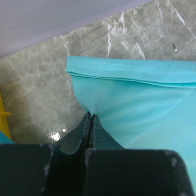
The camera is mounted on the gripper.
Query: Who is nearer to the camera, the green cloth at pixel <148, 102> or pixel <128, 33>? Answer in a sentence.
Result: Measured from the camera, the closer of the green cloth at pixel <148, 102> and pixel <128, 33> is the green cloth at pixel <148, 102>.
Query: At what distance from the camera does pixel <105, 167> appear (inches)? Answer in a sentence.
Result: The camera sees pixel <105, 167> at a depth of 1.2 in.
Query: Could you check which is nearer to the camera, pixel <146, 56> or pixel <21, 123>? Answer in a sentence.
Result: Of the two, pixel <146, 56> and pixel <21, 123>, the one nearest the camera is pixel <21, 123>.
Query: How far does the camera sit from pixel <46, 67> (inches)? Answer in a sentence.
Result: In camera coordinates, pixel <46, 67> has a depth of 9.0 in.
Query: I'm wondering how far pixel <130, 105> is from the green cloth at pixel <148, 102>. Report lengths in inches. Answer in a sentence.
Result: The green cloth at pixel <148, 102> and pixel <130, 105> are 0.9 in apart.
